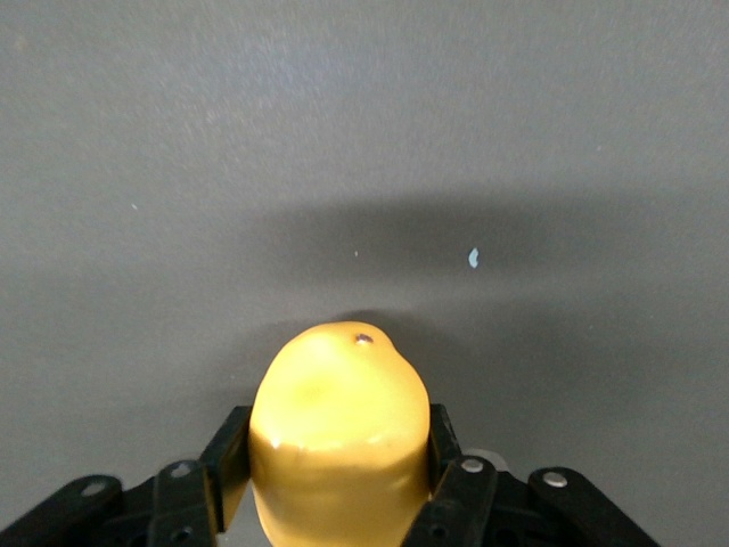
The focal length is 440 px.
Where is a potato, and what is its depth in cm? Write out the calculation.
Pixel: (340, 399)
Edges: (250, 434), (428, 434)
Span in pixels = 428 − 250 = 178 px
True span ≈ 5.2 cm
Depth = focal length × true span ÷ span in pixels = 440 × 5.2 ÷ 178 = 12.9 cm
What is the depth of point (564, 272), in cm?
16.5
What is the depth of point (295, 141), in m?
0.15
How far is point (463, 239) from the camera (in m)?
0.16
